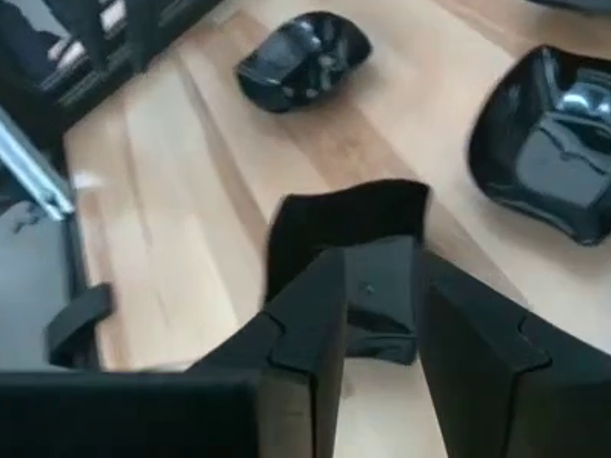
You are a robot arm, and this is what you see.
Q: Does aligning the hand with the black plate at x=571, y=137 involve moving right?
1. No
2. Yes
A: 2. Yes
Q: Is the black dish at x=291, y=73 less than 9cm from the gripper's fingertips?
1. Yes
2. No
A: 2. No
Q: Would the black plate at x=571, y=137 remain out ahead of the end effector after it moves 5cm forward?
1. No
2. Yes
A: 2. Yes
